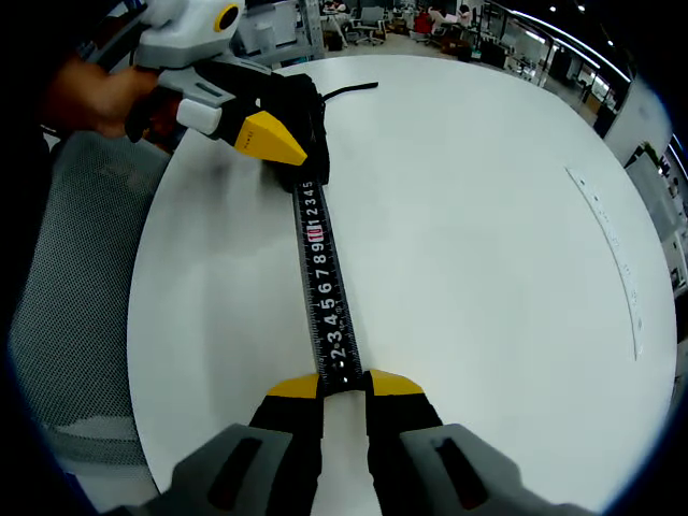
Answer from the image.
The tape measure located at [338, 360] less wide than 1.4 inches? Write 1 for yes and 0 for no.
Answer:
1
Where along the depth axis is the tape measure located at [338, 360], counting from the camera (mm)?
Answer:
111
